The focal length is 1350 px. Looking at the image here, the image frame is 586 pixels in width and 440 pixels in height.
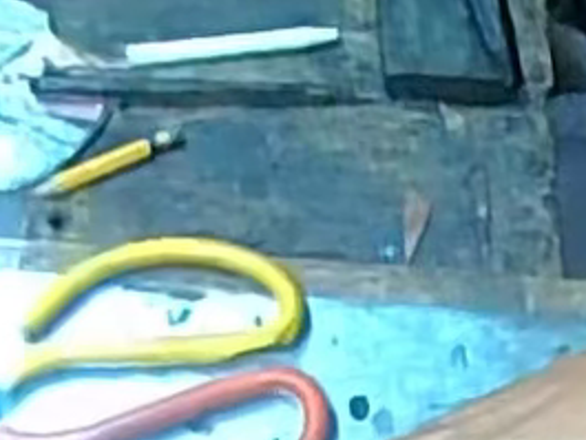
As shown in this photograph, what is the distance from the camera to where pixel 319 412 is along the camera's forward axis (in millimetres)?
420

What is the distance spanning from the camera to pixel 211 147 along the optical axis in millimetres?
522

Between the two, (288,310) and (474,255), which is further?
(474,255)

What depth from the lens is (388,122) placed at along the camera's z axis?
0.533m

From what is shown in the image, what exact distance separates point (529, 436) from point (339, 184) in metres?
0.223

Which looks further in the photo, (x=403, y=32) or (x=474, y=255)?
(x=403, y=32)

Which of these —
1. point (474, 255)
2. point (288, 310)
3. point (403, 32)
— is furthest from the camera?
point (403, 32)

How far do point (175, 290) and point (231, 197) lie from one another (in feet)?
0.232

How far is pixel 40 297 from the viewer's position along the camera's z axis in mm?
446

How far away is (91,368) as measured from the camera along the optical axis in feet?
1.405

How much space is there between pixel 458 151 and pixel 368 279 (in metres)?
0.093

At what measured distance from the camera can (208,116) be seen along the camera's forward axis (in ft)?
1.740

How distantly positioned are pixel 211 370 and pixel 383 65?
165mm

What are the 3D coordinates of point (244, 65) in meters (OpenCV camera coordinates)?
(-0.020, -0.062, 0.543)

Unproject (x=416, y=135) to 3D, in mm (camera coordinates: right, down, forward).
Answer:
(49, -33, 528)

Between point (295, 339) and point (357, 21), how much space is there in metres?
0.183

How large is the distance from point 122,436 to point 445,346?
0.346 ft

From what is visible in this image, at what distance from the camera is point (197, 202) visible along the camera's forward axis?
507 mm

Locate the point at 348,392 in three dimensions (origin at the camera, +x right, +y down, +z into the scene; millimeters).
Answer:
(17, 54, 425)

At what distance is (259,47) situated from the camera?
54.8cm

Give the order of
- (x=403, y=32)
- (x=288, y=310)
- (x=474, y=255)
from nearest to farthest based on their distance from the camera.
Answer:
(x=288, y=310) < (x=474, y=255) < (x=403, y=32)

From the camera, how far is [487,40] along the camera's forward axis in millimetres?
542
